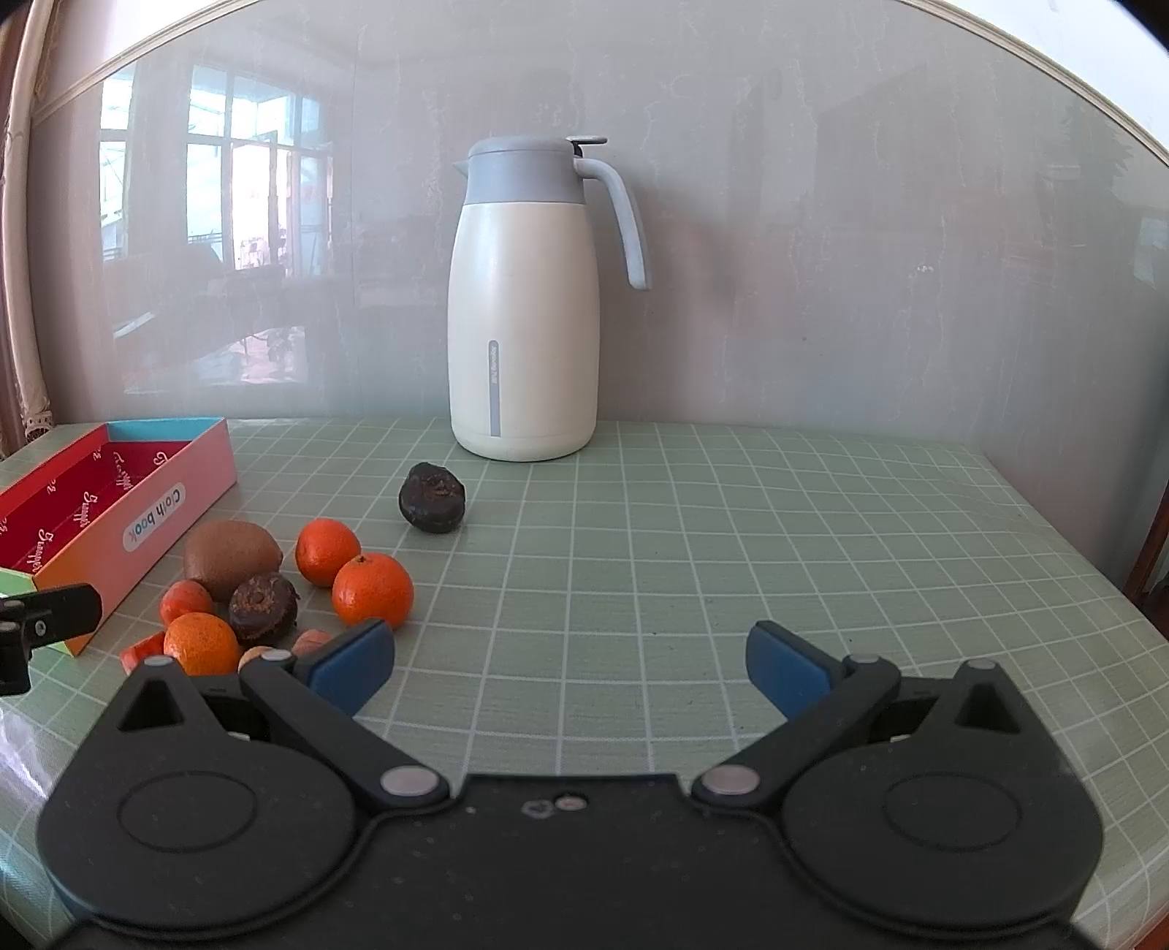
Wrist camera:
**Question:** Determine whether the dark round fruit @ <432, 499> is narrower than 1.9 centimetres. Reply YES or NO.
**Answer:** NO

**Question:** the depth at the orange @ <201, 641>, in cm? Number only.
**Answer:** 20.3

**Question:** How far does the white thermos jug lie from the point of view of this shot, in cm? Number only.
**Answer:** 39.5

